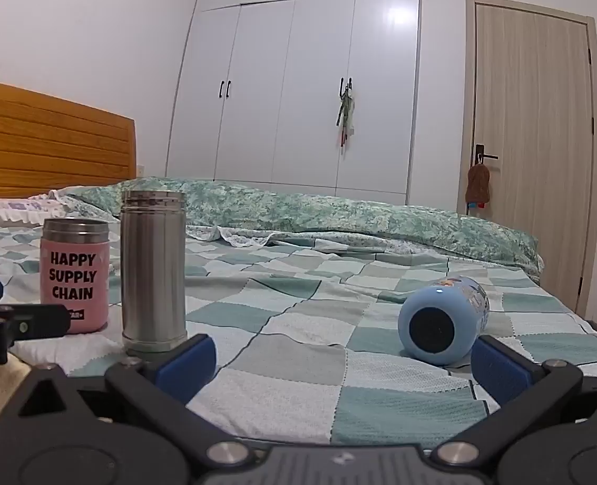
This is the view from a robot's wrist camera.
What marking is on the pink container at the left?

It has the words "HAPPY SUPPLY CHAIN" printed on it in black.

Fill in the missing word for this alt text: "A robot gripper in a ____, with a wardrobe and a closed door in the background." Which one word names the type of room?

Bedroom

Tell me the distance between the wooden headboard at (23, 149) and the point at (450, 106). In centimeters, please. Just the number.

233.3

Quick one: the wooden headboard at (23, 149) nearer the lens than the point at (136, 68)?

Yes.

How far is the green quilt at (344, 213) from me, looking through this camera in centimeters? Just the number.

119.4

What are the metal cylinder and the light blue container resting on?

A bed with a checkered cover

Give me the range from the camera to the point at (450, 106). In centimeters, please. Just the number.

212.5

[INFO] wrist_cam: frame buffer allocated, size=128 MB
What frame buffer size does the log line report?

The log line reports a frame buffer size of 128 MB.

